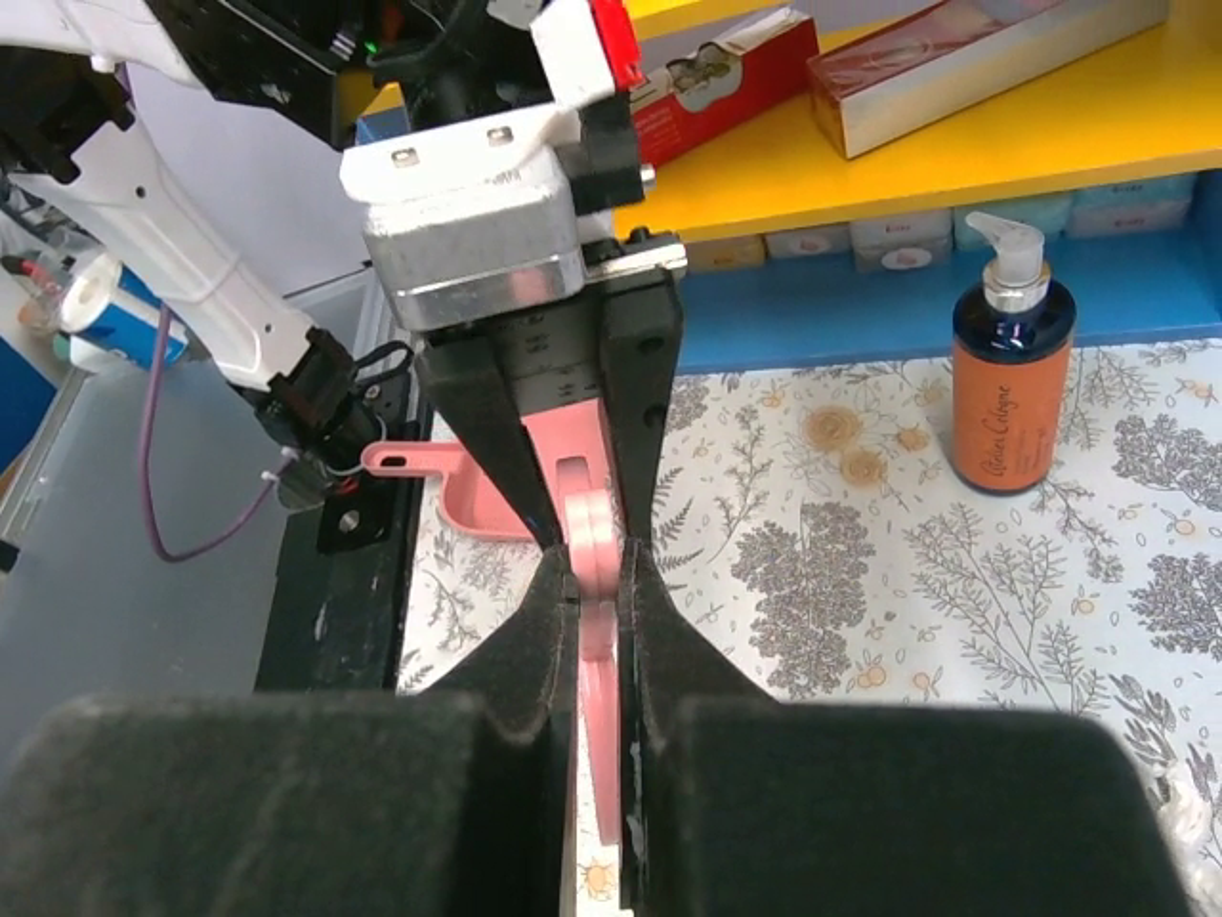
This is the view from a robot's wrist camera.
Input: Which side of the brush handle at (600, 516), right or left from the camera's view, can a gripper come in from sideways with no risk of bumping the orange pump bottle at (1009, 392)? Format: JSON
Output: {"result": "left"}
Input: Name the side of the orange pump bottle at (1009, 392) where the brush handle at (600, 516) isn't, right or left. Format: JSON
Output: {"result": "right"}
